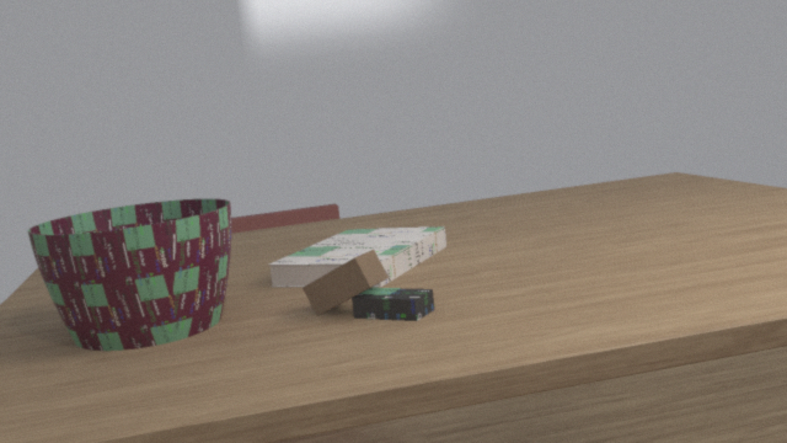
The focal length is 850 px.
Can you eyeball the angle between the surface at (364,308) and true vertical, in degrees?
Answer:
approximately 0 deg
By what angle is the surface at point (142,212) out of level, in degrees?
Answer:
approximately 86 deg
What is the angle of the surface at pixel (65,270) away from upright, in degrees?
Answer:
approximately 9 deg
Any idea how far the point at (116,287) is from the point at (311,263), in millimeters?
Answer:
approximately 293 mm
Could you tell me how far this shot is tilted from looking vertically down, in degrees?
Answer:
approximately 81 deg
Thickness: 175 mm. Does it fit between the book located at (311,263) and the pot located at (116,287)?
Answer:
no
